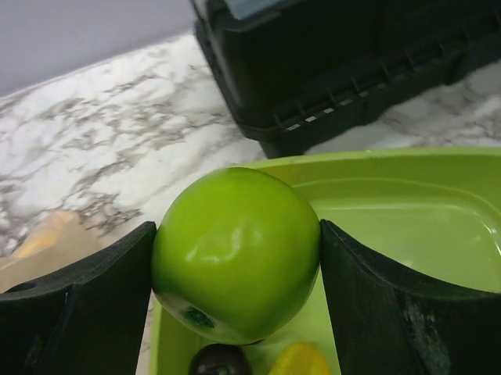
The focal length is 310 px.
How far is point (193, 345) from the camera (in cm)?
31.4
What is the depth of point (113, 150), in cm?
48.1
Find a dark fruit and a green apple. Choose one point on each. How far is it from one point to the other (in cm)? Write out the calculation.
Dark fruit: pixel (220, 362), depth ≈ 27.5 cm
Green apple: pixel (236, 253), depth ≈ 10.9 cm
Offset in the image plane ≈ 13.6 cm
Depth offset = 27.5 - 10.9 = 16.6 cm
Total distance = sqrt(offset in the image plane^2 + depth offset^2) = sqrt(13.6^2 + 16.6^2) = 21.5 cm
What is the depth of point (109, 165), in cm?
47.1
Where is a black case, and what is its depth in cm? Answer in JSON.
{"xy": [352, 70], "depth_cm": 28.3}
